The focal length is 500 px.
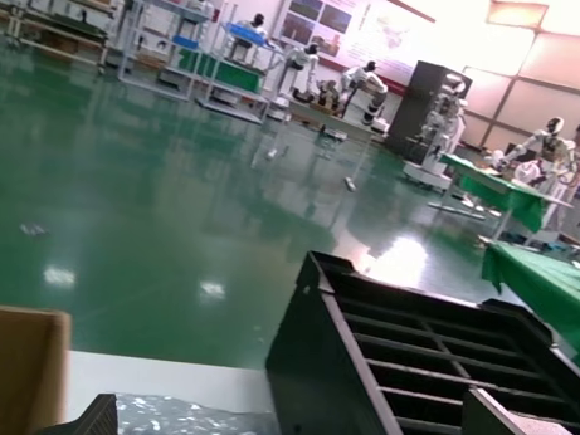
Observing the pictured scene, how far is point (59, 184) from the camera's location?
2.672m

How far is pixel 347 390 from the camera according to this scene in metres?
0.420

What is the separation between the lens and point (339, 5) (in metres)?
7.470

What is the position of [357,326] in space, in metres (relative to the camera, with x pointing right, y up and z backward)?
(0.074, -0.119, -0.550)

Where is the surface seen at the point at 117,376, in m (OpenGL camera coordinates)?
(-0.182, -0.168, -0.519)

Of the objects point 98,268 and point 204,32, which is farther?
point 204,32

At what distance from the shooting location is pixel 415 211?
17.387 ft

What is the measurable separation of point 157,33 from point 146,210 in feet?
14.547

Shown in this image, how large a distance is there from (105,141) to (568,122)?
642.5 centimetres

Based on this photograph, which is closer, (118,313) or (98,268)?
(118,313)

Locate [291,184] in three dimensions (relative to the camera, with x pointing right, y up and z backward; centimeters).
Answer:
(0.7, 30.2, -444.8)

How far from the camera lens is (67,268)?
1973 mm

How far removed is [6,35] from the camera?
221.88 inches

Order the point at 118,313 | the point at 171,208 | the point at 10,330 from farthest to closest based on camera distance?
1. the point at 171,208
2. the point at 118,313
3. the point at 10,330

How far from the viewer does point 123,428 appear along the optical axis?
18.03 inches

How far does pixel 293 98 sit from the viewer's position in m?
4.972

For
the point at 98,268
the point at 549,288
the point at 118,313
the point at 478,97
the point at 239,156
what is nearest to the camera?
the point at 549,288

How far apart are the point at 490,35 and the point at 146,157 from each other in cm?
645.1

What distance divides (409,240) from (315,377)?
3.848 m

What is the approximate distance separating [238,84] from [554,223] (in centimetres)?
429.3

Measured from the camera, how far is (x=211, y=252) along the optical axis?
8.590 feet

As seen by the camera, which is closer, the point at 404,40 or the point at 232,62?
the point at 232,62

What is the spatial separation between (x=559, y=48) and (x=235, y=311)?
7.095 m
